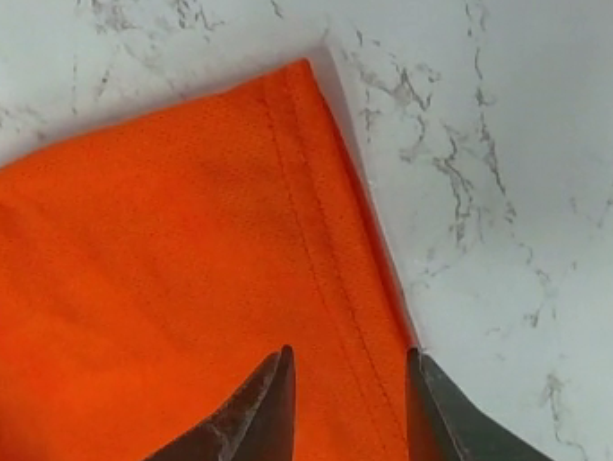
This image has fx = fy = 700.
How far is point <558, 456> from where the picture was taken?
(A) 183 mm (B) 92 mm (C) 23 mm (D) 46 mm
A
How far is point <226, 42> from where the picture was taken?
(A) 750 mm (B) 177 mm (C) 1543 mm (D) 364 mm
B
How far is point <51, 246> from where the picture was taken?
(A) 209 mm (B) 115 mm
A
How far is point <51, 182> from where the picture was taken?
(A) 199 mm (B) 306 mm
A
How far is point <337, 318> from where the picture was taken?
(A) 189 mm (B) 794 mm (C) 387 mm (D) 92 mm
A
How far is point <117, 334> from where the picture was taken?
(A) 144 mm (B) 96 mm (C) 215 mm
C
